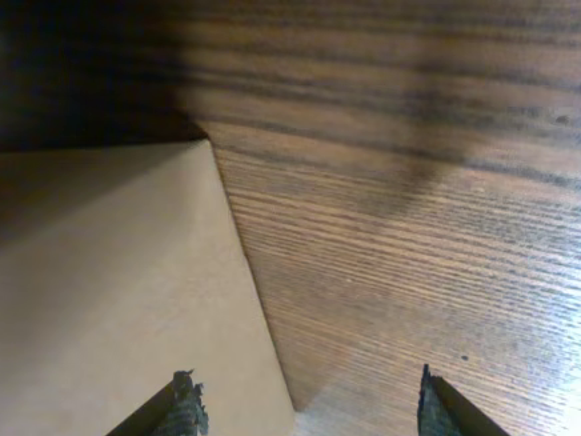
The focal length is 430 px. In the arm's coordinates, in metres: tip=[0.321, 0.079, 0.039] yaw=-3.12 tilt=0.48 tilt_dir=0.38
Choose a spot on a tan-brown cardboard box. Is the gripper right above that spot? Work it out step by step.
Tan-brown cardboard box: at (40, 342)
Spot straight below the gripper: (382, 270)
Error right in the picture ≈ -0.058 m
Error up in the picture ≈ 0.009 m, ignoring height (the point only appears below the landing spot because of the viewpoint)
Picture right, in the arm's axes = (cos(yaw), sin(yaw)) = (cos(-3.12), sin(-3.12)) = (-1.000, -0.022)
Picture up, in the arm's axes = (-sin(yaw), cos(yaw)) = (0.022, -1.000)
Move = error right · picture right + error up · picture up = -0.058 · (-1.000, -0.022) + 0.009 · (0.022, -1.000) = (0.058, -0.008) m
New position = tip + move = (0.321, 0.079) + (0.058, -0.008) = (0.379, 0.071) m
Length of the move = √(0.058² + (-0.008)²) = 0.059 m
Lined up (within 0.02 m)? 0.059 ≥ 0.02, so no
